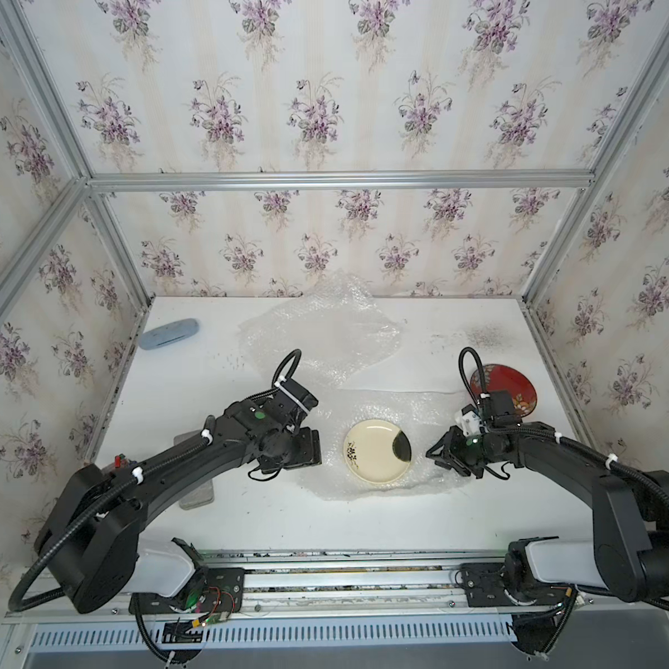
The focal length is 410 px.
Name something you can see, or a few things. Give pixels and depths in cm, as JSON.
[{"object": "bubble wrap around orange plate", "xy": [336, 323], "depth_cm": 114.5}, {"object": "white vented panel", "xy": [455, 632], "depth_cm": 71.0}]
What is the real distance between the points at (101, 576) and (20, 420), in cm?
51.6
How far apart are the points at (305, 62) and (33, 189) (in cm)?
59.5
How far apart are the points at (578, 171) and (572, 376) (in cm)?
51.7
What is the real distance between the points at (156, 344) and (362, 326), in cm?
55.5
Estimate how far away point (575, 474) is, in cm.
53.2
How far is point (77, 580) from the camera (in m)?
0.406
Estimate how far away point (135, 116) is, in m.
0.869
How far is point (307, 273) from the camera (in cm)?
120.5
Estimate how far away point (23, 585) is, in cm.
36.9
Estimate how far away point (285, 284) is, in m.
1.221
